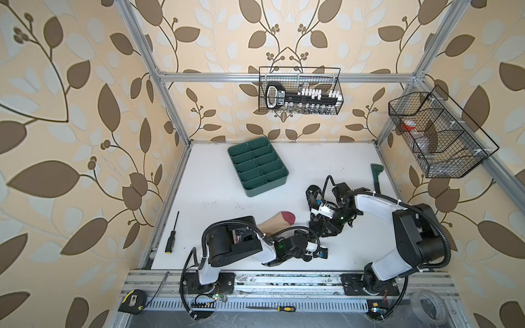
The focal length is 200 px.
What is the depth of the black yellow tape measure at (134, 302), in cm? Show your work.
Actual size ≈ 7.5 cm
Endpoints: (124, 297), (143, 306)
Size in the image = √((143 - 124)² + (306 - 297)²) = 21 px
Depth = focal length · actual size / size in the image = 200 · 7.5 / 21 = 71.4 cm
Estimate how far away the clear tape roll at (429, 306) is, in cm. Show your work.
Actual size ≈ 10.9 cm
Endpoints: (415, 313), (443, 299)
Size in the image = √((443 - 415)² + (313 - 299)²) = 31 px
Depth = focal length · actual size / size in the image = 200 · 10.9 / 31 = 70.3 cm
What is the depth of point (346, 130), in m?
1.19
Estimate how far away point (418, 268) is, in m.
0.45
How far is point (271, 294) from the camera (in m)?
0.73
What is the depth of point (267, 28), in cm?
80.0
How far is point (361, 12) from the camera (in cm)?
75.7
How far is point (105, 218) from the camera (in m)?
0.67
